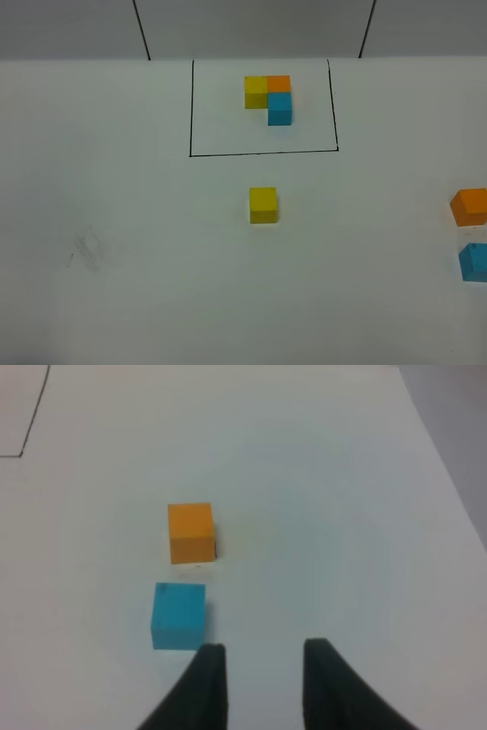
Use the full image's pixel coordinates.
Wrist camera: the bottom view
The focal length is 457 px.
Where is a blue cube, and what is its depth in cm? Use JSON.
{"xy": [180, 614], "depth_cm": 35.8}
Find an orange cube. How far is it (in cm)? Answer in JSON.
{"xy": [190, 532], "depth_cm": 40.4}
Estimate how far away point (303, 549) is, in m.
0.452
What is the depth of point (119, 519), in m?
0.459
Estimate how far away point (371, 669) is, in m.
0.376
